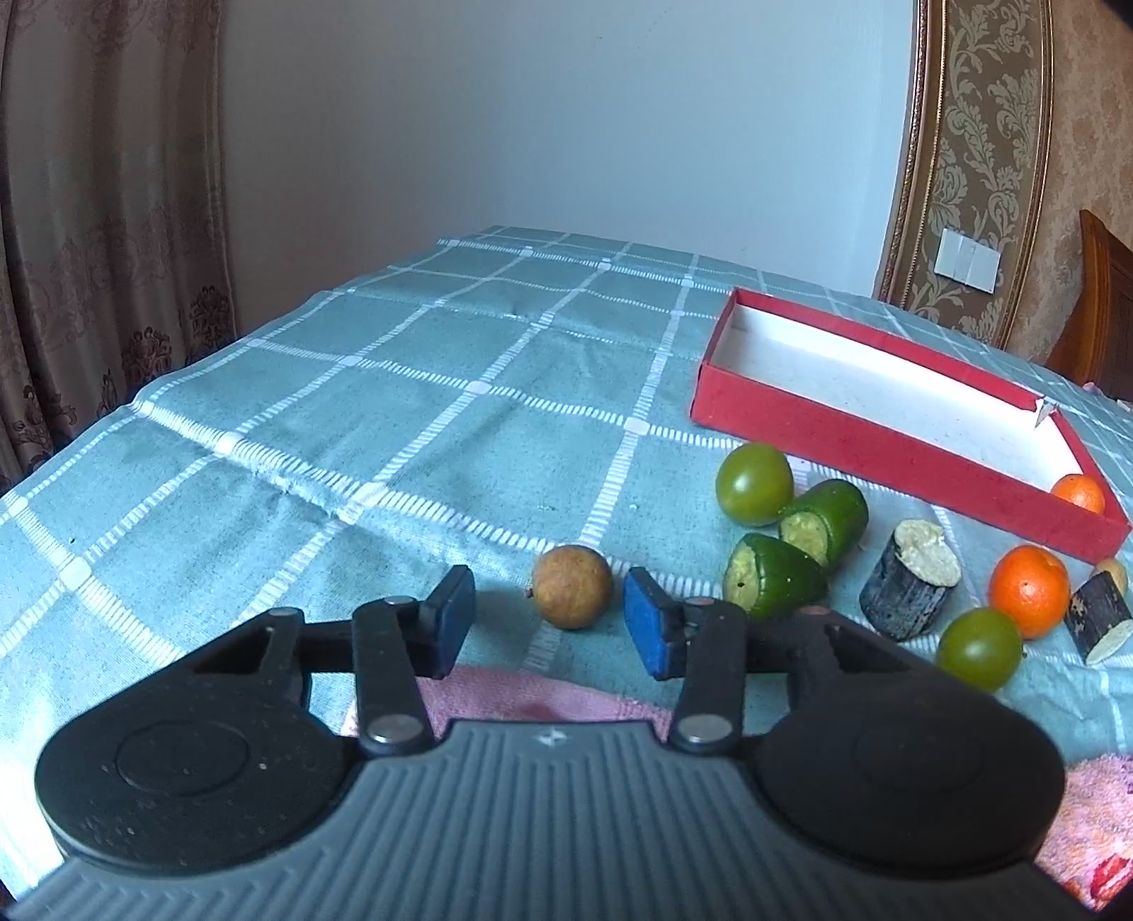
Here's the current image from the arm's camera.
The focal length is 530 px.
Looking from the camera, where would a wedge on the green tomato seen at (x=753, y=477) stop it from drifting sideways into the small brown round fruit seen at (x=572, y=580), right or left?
left
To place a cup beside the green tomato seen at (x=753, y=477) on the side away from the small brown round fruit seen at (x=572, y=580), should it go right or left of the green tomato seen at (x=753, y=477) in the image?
right
